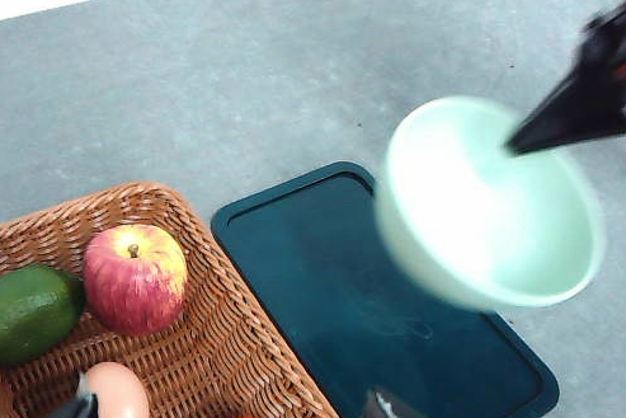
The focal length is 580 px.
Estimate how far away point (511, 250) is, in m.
0.38
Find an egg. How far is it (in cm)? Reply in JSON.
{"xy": [123, 411], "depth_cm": 34.8}
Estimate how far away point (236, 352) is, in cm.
39.3
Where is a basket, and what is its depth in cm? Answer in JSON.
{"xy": [219, 366], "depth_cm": 40.8}
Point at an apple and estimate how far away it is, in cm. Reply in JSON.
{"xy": [135, 267], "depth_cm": 36.7}
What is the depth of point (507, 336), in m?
0.46
